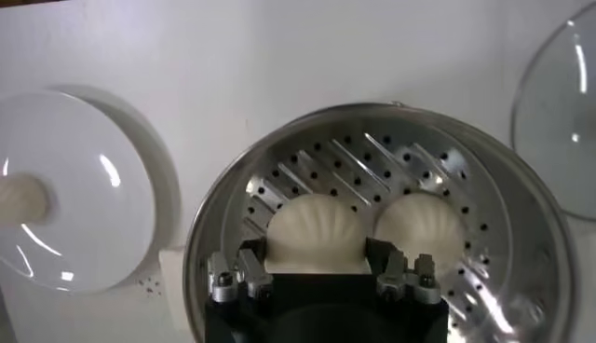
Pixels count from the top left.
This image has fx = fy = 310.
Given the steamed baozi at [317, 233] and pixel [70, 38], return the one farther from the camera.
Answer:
That would be pixel [70, 38].
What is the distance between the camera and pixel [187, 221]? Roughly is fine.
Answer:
477mm, roughly.
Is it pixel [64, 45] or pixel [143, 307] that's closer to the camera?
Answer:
Pixel [64, 45] sits closer.
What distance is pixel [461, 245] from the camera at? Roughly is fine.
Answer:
I'd estimate 265mm.
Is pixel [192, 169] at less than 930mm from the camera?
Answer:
yep
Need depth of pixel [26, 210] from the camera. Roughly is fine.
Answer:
That's 473mm.
